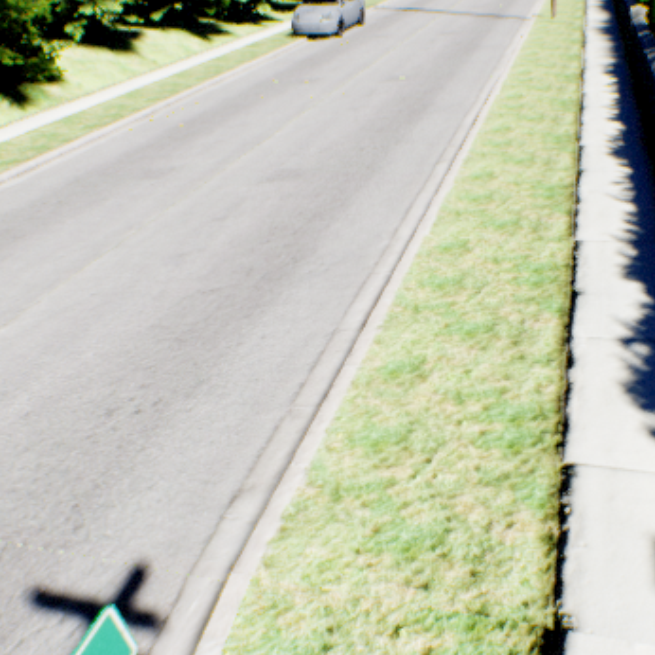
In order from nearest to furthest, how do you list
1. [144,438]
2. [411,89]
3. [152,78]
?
[144,438], [411,89], [152,78]

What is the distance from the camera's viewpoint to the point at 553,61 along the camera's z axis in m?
16.8

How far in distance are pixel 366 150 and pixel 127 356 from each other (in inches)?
280

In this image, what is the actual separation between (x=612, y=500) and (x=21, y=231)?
32.2 ft

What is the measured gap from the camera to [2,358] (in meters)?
7.17

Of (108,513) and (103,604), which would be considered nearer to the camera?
(103,604)

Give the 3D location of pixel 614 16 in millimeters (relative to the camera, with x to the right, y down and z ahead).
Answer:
(11245, -12049, 22900)

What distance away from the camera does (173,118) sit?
16360 millimetres

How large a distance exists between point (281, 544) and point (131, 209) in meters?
8.00

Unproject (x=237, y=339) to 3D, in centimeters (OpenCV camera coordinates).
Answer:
(-92, 16, 680)

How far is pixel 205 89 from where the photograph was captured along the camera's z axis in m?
19.2

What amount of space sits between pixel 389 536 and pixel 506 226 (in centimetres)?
528

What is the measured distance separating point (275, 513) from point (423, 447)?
125 centimetres

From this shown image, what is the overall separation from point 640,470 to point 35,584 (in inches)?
173

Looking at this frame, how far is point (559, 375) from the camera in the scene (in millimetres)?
5225

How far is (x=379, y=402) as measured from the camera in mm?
5325

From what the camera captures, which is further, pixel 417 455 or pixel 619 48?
pixel 619 48

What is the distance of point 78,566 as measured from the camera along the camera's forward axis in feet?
14.8

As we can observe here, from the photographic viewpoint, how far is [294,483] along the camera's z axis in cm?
467

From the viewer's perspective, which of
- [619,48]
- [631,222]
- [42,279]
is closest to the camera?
[631,222]

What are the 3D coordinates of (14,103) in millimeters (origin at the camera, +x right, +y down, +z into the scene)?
(-8258, -5990, 18246)

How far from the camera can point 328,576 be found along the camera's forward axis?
3.90 meters

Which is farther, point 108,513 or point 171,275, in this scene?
point 171,275
